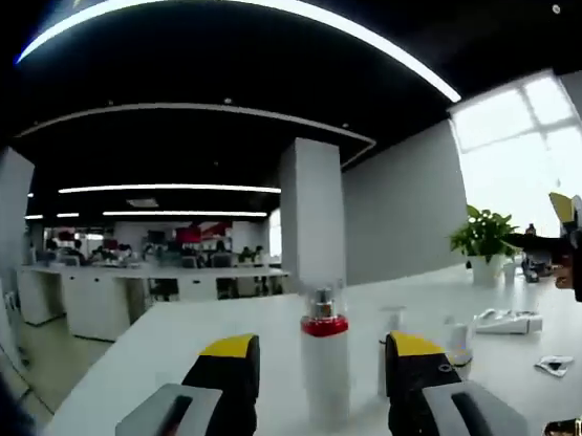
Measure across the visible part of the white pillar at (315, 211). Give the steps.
True size ≈ 88.0 cm
Endpoints: (281, 213), (342, 211)
Apparent size = √((342 − 281)² + (213 − 211)²) = 61 px
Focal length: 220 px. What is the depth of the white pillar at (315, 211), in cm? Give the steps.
Distance = focal length × true size ÷ apparent size = 220 × 88.0 ÷ 61 = 317.4 cm
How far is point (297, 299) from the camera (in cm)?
88.7
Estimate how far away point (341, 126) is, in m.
2.78
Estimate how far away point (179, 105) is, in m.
1.90
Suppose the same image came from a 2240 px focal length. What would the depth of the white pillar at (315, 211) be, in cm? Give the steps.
Distance = focal length × true size ÷ apparent size = 2240 × 88.0 ÷ 61 = 3231.5 cm
